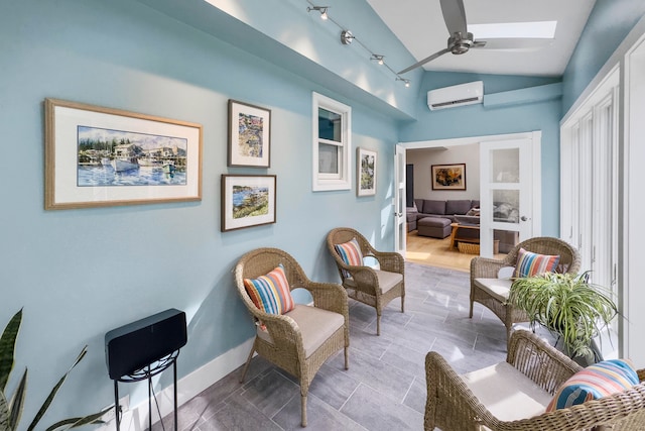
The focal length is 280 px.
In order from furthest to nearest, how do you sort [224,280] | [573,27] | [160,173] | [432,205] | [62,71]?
1. [432,205]
2. [573,27]
3. [224,280]
4. [160,173]
5. [62,71]

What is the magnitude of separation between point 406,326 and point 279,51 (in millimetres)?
2722

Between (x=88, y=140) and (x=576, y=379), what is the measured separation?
226 centimetres

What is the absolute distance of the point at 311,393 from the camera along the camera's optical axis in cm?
188

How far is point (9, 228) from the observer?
3.97 ft

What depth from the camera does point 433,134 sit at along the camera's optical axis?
451cm

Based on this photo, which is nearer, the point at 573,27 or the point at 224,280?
the point at 224,280

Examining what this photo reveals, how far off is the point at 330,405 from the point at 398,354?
2.61 feet

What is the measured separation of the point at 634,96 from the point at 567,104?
6.93 feet

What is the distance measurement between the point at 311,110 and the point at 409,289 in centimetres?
260

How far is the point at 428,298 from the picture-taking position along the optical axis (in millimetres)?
3455

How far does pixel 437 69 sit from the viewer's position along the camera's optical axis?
165 inches

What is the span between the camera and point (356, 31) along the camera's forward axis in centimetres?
274

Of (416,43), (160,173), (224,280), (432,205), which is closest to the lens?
(160,173)

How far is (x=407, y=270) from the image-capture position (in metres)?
4.59

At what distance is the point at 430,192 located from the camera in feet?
30.1

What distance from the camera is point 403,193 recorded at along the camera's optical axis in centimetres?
487

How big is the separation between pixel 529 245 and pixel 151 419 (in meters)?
3.46

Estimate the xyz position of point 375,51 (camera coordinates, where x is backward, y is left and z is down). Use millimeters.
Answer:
(-3119, -593, -1829)

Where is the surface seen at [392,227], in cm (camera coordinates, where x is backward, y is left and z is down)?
(-470, -118, 20)

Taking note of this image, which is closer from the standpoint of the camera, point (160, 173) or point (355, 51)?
point (160, 173)

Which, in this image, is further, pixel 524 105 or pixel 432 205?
pixel 432 205

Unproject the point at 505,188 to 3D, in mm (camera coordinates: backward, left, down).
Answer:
(-4004, -2630, -391)
